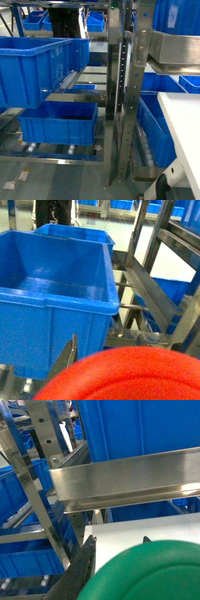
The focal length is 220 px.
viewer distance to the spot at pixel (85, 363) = 7.4 centimetres.
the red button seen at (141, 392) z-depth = 6.5 centimetres.
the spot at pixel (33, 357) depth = 40.3 centimetres.
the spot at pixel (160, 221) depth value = 106.4 centimetres.
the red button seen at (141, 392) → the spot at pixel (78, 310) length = 29.2 centimetres.
